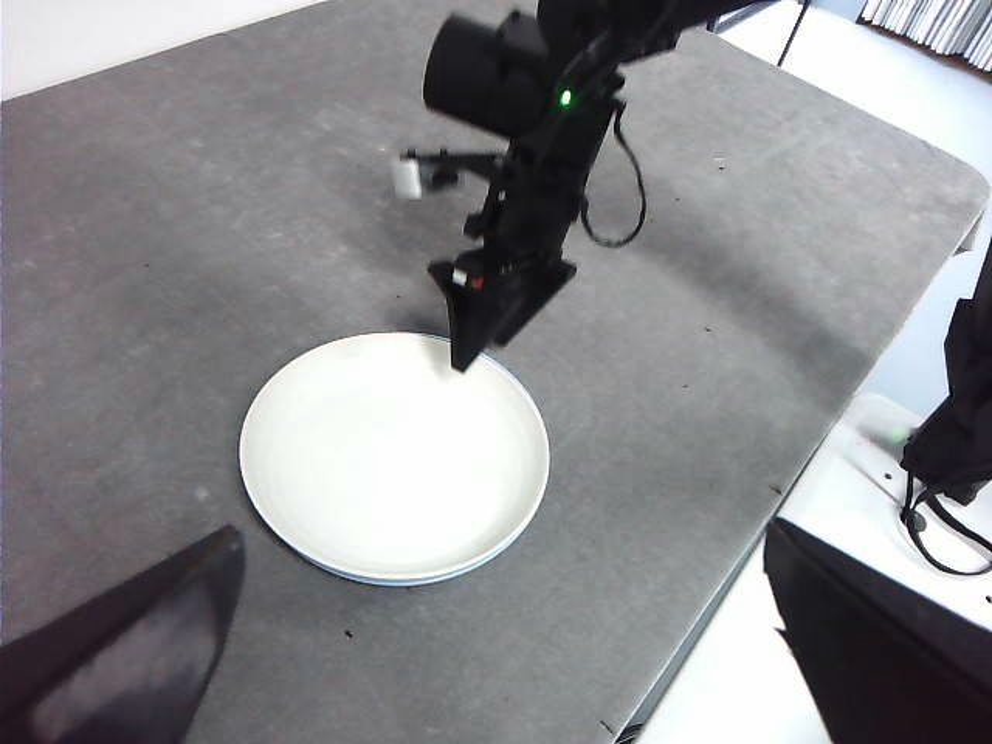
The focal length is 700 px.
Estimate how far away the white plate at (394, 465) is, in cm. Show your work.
Actual span: about 20.6 cm
Edges: (241, 459), (547, 459)
Span in the image = 547 - 241 = 306 px
Distance from the camera = focal length * actual span / span in the image = 700 * 20.6 / 306 = 47.1 cm
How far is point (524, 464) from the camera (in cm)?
49.8
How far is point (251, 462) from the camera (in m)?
0.462
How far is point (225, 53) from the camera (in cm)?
79.5
